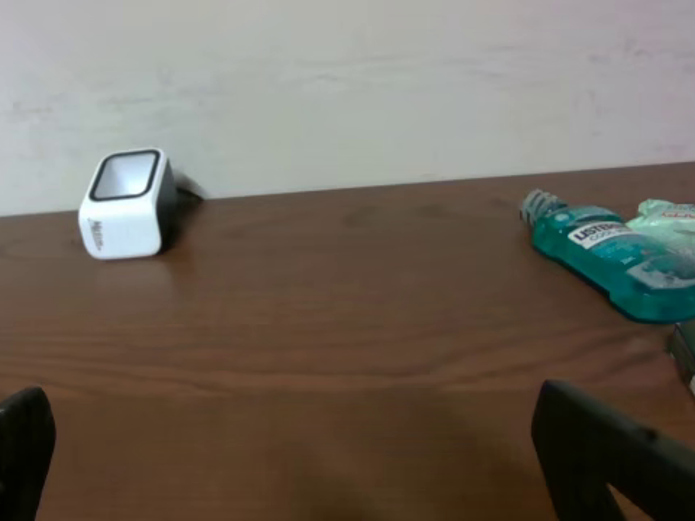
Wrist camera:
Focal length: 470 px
> What's the approach-axis offset to the blue Listerine bottle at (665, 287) from the fingertips?
1) 21.8 centimeters
2) 6.8 centimeters
3) 3.8 centimeters
4) 12.2 centimeters
1
> Which side of the fingers is the blue Listerine bottle on, and how far over?
1) 26.3 centimeters left
2) 26.3 centimeters right
2
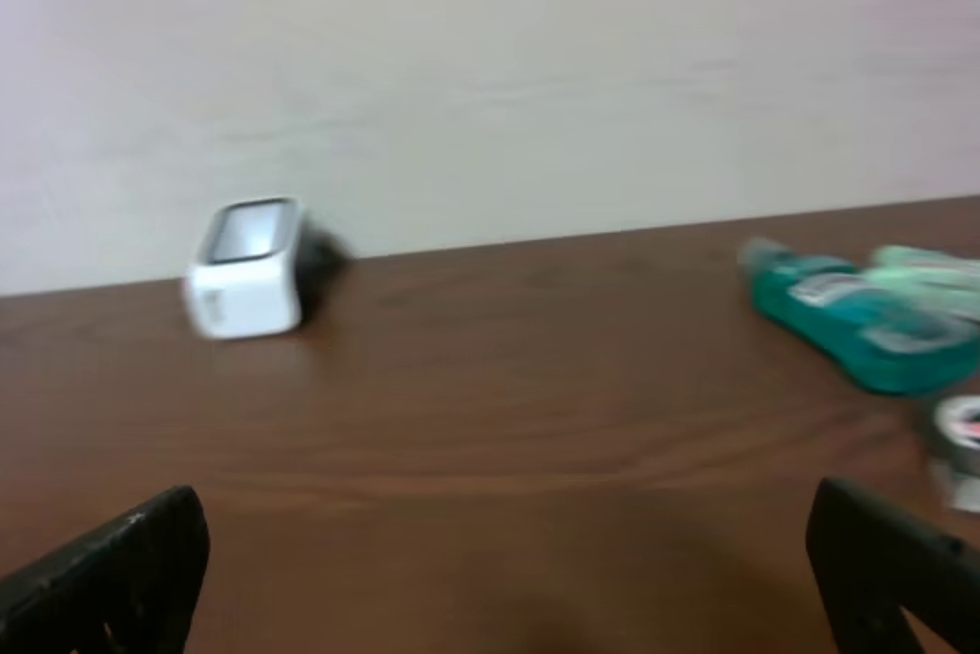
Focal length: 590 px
> What's the approach-axis offset to the blue Listerine bottle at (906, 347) from the fingertips?
1) 23.5 centimeters
2) 11.8 centimeters
3) 46.6 centimeters
4) 5.9 centimeters
1
> Which side of the fingers is the blue Listerine bottle on, and how far over?
1) 23.6 centimeters left
2) 23.6 centimeters right
2
